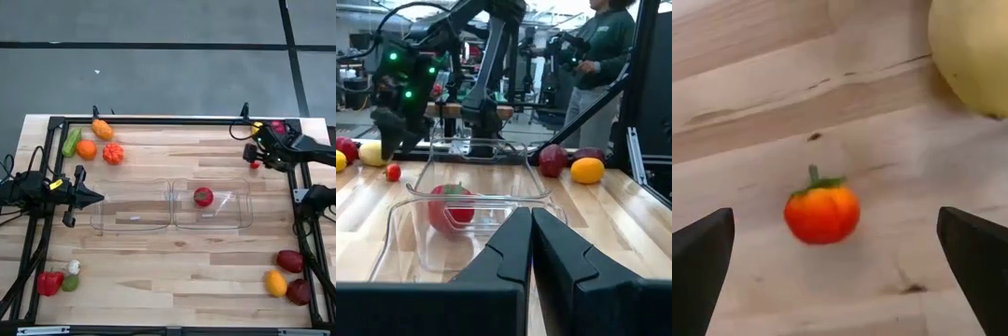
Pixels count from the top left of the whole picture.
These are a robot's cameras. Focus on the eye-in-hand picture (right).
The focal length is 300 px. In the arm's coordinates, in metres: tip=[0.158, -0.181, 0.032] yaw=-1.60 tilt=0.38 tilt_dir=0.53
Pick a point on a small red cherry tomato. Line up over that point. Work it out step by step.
Small red cherry tomato: at (823, 212)
Spot straight below the gripper: (847, 211)
Offset right in the image: about -0.010 m
Offset up in the image: about 0.000 m
Image right, in the arm's axes = (cos(yaw), sin(yaw)) = (cos(-1.60), sin(-1.60)) = (-0.029, -1.000)
Image up, in the arm's axes = (-sin(yaw), cos(yaw)) = (1.000, -0.029)
Move = offset right * image right + offset up * image up = -0.010 * (-0.029, -1.000) + 0.000 * (1.000, -0.029) = (0.000, 0.010) m
New position = tip + move = (0.158, -0.181) + (0.000, 0.010) = (0.158, -0.171) m
Length of the move = sqrt(0.000^2 + 0.010^2) = 0.010 m
Lined up before the move (within 0.02 m)? 0.010 < 0.02, so yes
